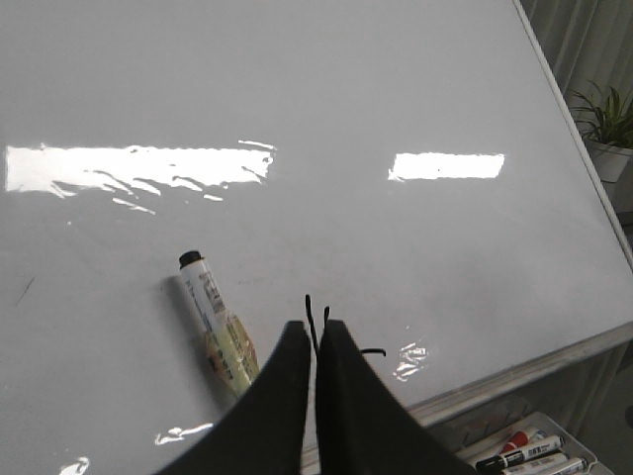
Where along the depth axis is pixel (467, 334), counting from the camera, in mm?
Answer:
419 millimeters
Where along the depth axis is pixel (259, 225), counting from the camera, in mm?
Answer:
340 millimeters
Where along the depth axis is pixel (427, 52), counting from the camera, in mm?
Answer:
523 millimeters
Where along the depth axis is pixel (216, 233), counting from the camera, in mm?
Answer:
319 millimeters
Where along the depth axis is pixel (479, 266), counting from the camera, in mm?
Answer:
457 millimeters
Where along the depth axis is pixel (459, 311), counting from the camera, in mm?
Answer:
424 millimeters
